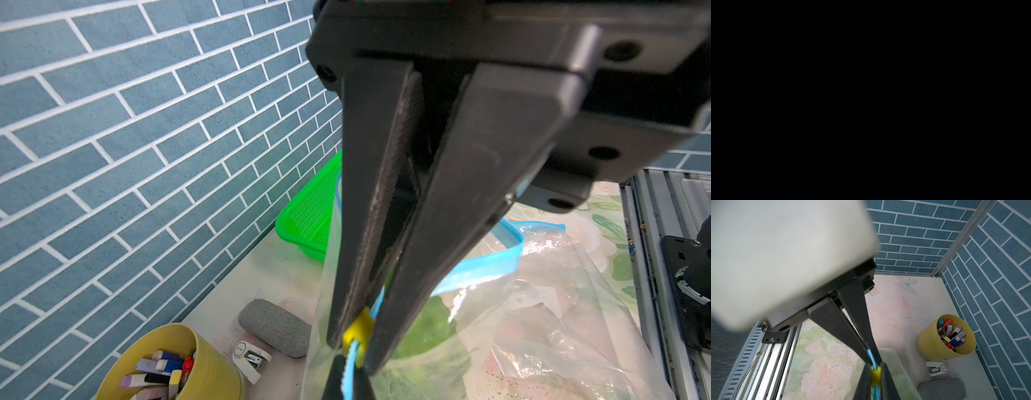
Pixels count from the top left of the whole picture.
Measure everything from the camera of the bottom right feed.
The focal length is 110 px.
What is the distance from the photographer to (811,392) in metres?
0.342

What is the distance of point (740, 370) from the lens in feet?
1.134

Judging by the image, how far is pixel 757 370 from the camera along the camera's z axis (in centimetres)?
34.9

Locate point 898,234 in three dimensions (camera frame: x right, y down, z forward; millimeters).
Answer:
(118, -296, 519)

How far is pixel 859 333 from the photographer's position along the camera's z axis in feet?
0.313

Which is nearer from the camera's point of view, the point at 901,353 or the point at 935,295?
the point at 901,353

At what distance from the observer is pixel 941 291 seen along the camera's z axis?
2.051 ft

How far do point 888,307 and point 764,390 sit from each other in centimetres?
49.1

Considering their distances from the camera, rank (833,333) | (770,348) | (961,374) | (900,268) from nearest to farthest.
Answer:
(833,333), (770,348), (961,374), (900,268)

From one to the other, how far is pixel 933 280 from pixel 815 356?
2.233 ft

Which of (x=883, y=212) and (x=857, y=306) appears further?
(x=883, y=212)

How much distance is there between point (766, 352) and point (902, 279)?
64.2 cm

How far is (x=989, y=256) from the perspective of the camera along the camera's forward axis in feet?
1.422

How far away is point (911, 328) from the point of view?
1.600ft

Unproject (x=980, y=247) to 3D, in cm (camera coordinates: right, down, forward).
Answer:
(44.8, -22.0, 46.7)

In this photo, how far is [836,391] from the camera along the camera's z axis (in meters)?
0.349

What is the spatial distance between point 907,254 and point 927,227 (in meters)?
0.139
